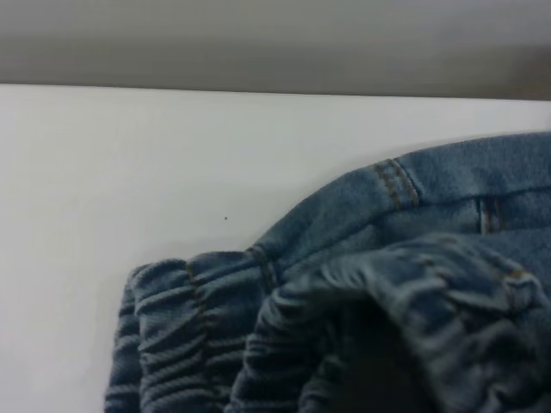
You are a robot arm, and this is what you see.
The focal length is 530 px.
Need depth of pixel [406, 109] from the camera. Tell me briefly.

Pixel [406, 109] appears at a camera distance of 224 mm.

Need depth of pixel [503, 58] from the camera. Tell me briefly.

Pixel [503, 58] appears at a camera distance of 293 mm.

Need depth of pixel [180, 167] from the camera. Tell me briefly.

Pixel [180, 167] appears at a camera distance of 200 mm.

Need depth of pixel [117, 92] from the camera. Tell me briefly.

Pixel [117, 92] appears at a camera distance of 211 mm.

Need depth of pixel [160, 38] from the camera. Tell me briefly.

Pixel [160, 38] appears at a camera distance of 260 mm.

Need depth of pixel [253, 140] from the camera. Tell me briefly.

Pixel [253, 140] appears at a camera distance of 209 mm.

